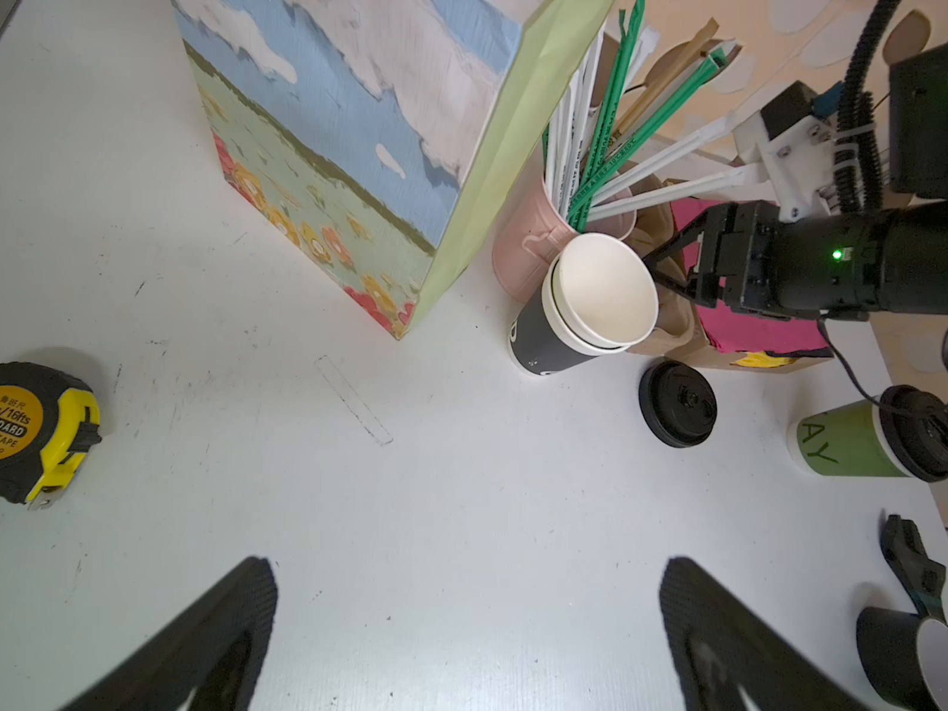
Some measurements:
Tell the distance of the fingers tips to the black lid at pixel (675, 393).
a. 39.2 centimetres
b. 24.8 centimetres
a
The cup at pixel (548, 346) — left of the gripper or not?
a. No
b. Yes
a
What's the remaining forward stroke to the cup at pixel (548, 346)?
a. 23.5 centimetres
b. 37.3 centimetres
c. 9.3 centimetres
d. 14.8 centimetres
a
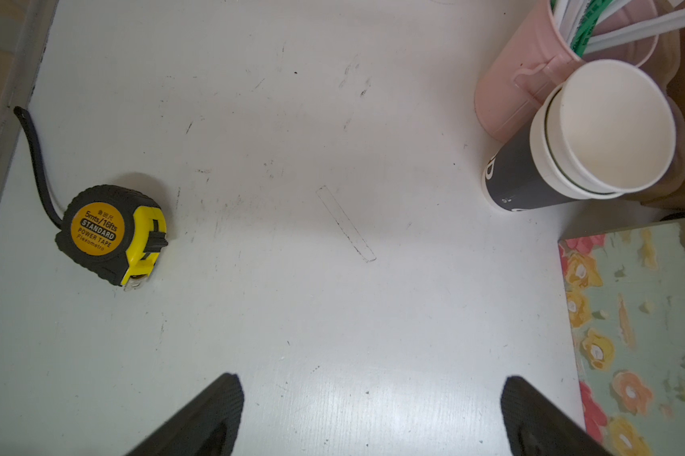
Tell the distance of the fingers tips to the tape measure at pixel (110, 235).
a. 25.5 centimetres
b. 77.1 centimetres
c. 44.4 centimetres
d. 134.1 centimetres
a
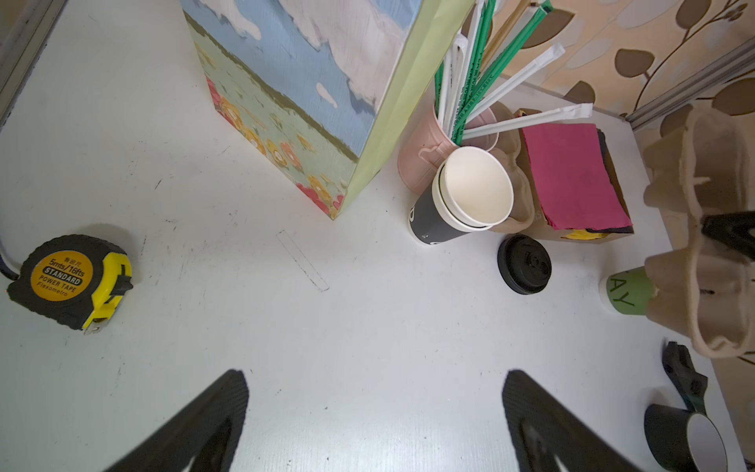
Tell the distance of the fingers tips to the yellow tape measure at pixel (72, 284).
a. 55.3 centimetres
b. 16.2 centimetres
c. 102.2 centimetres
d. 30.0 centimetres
d
